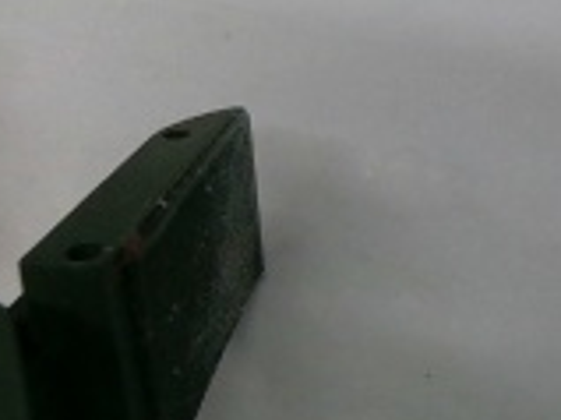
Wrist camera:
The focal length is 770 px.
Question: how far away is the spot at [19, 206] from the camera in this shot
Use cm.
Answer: approx. 11.8 cm

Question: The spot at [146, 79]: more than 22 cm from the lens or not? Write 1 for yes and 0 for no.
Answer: 0

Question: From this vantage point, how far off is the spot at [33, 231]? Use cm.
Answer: approx. 11.6 cm

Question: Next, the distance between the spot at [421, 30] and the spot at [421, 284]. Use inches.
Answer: approx. 1.6 in

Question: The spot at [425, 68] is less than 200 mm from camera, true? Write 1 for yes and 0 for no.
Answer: 1

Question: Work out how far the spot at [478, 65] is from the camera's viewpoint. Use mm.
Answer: approx. 113 mm

